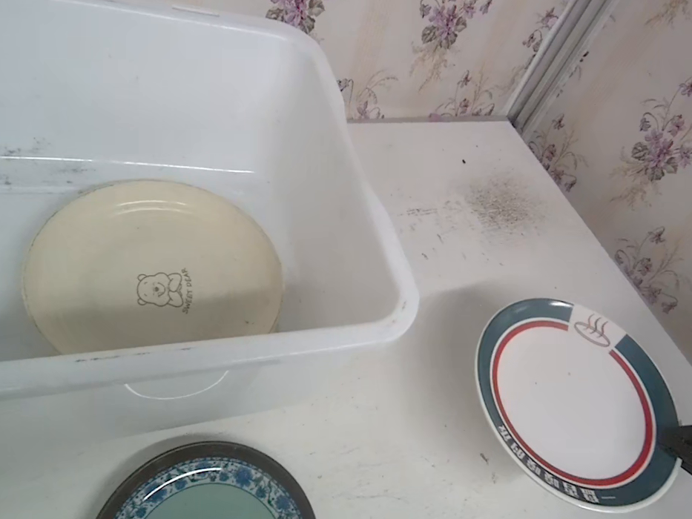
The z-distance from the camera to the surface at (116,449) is 35.2 centimeters.
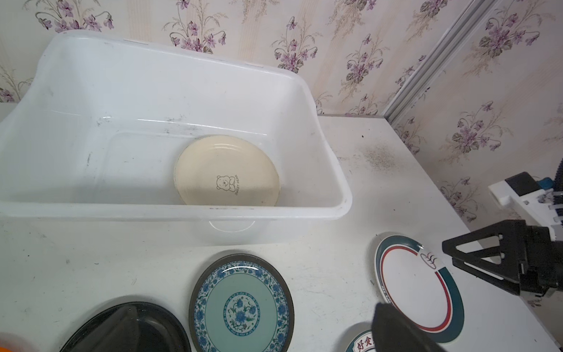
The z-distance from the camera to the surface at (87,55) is 36.7 centimeters.
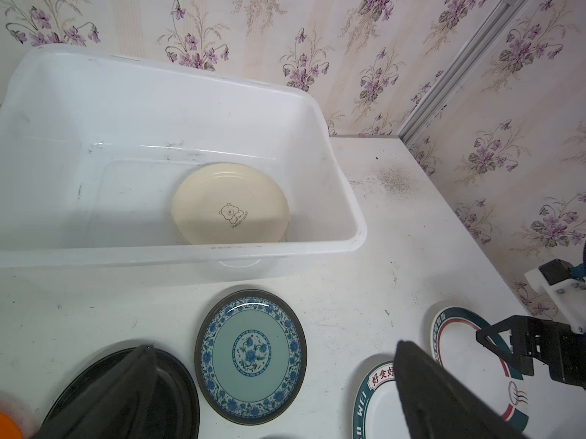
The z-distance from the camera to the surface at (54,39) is 35.5 centimeters.
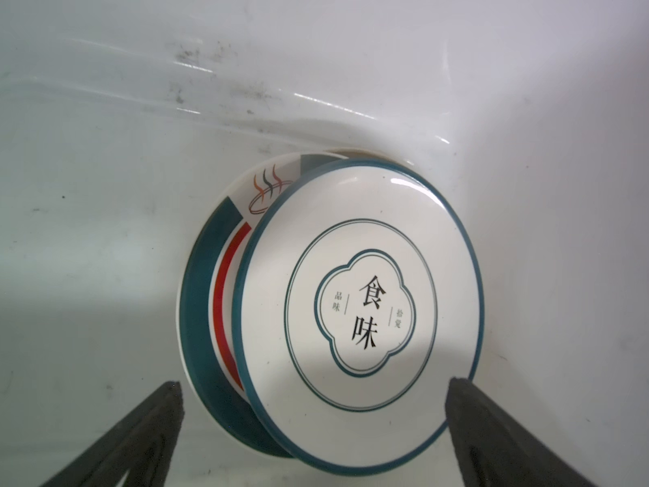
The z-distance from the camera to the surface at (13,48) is 15.1 centimeters.
